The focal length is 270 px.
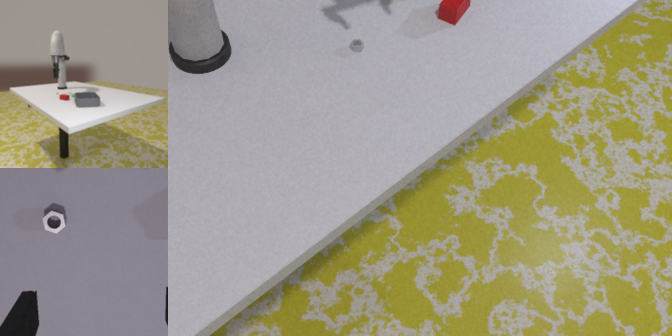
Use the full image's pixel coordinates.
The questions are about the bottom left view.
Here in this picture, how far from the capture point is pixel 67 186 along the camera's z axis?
0.251 metres

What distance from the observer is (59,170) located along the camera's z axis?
246 mm

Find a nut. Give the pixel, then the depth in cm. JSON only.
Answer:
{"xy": [51, 226], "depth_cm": 25.9}

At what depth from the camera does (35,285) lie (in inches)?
11.40

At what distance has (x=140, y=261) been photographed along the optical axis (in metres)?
0.280

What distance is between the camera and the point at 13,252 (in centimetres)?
27.6
